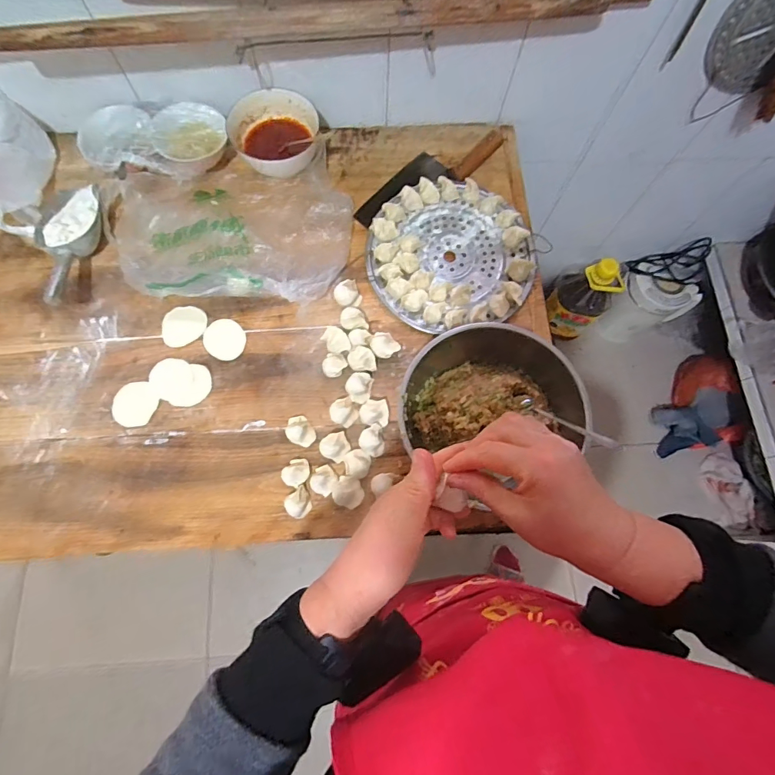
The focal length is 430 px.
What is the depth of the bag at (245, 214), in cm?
67.5
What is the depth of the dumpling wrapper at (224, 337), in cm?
64.8
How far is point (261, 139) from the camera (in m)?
0.677
